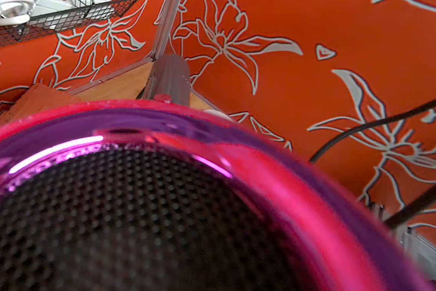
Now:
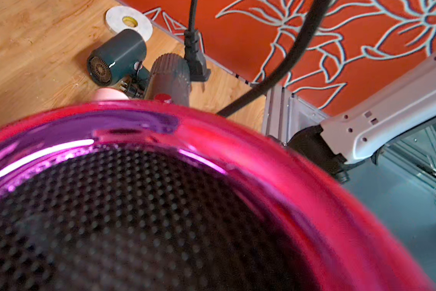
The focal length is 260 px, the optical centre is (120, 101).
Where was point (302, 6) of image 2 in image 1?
[411, 136]
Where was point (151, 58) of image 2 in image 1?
hidden
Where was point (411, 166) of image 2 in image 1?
out of view
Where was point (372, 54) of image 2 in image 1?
out of view
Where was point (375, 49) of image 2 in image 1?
out of view
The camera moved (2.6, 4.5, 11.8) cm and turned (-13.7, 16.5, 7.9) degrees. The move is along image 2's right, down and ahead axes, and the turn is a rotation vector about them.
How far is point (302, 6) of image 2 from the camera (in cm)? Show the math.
Same point in image 1: (411, 136)
Lens distortion: small, but non-square pixels can throw off triangulation
Estimated depth: about 59.8 cm
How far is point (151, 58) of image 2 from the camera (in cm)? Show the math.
Same point in image 1: hidden, so can't triangulate
Estimated depth: about 61.5 cm
